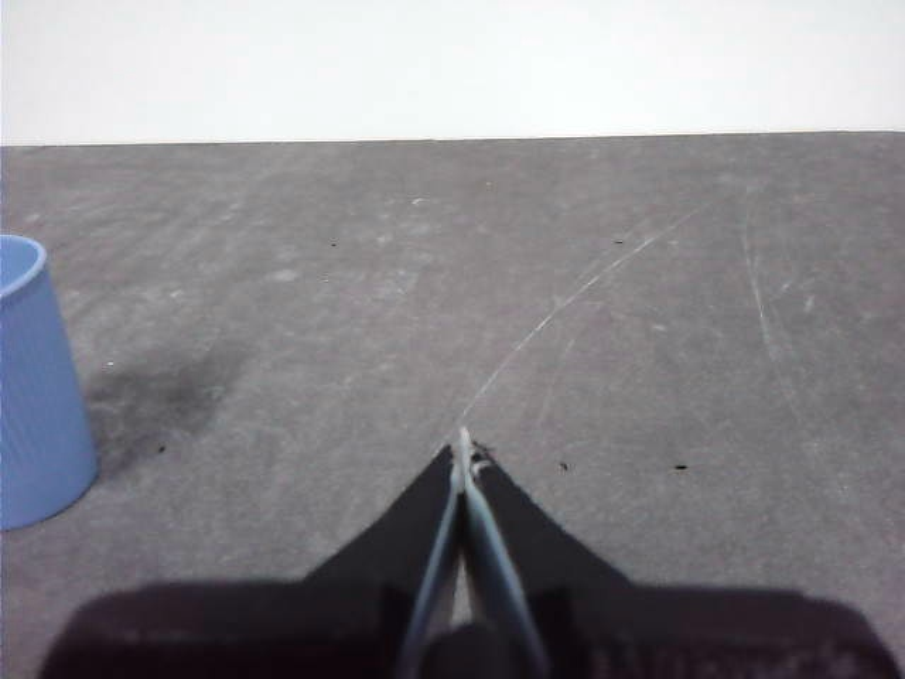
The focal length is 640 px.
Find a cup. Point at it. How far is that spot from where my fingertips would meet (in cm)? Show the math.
Where the fingertips would meet: pixel (463, 460), depth ≈ 13.4 cm
Cup: pixel (36, 384), depth ≈ 25.3 cm
Forward = object depth − fingertip depth = 25.3 − 13.4 = 11.9 cm
Right of the fingertips ≈ -16.9 cm
Down from the fingertips ≈ -0.8 cm
Distance = √(forward² + right² + down²) = √(11.9² + (-16.9)² + (-0.8)²) = 20.7 cm
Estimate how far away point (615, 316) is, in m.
0.401
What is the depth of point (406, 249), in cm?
49.4
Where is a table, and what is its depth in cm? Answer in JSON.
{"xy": [594, 283], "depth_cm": 43.7}
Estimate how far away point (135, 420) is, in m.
0.332
